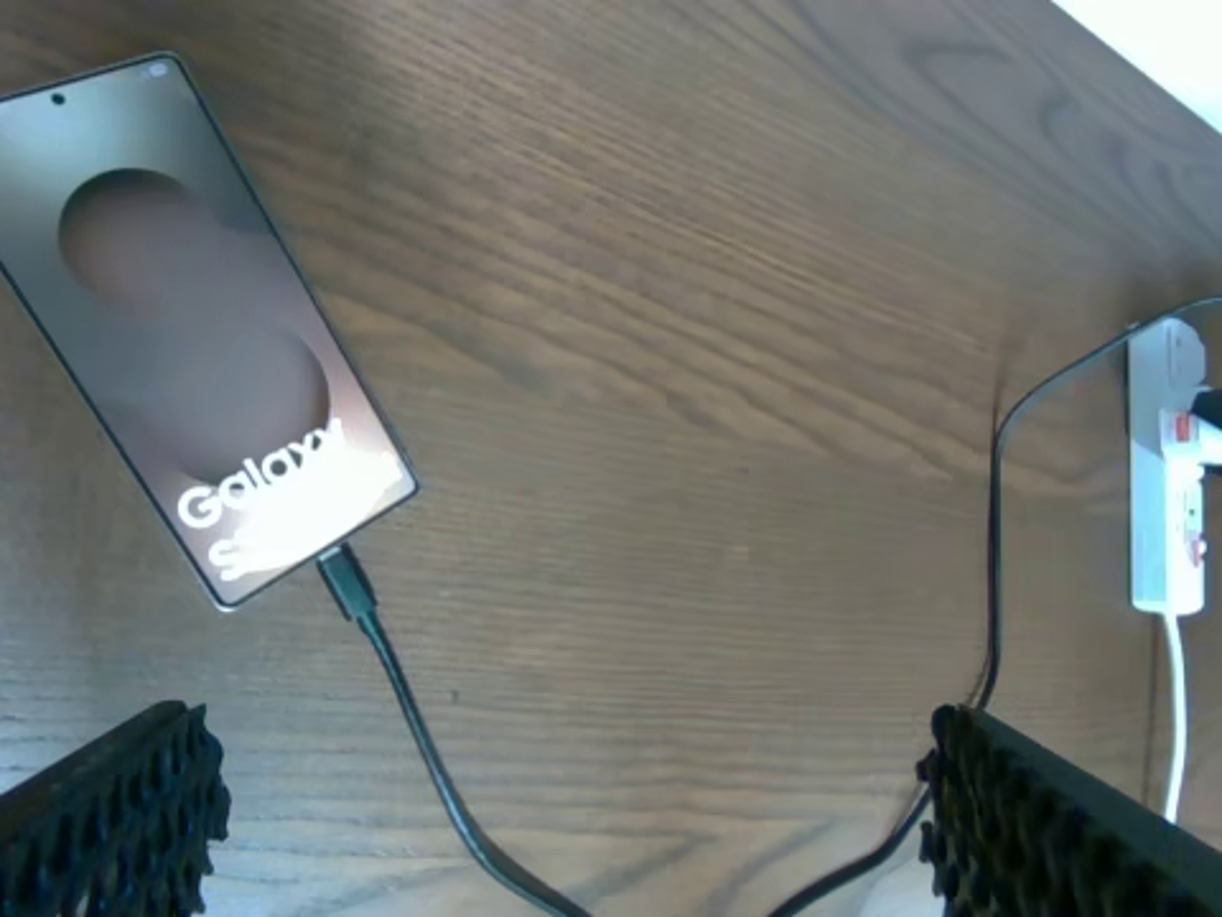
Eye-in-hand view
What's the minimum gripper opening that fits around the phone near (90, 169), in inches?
3.0 in.

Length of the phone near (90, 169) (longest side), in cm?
16.1 cm.

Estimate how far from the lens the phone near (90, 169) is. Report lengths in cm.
24.6 cm.

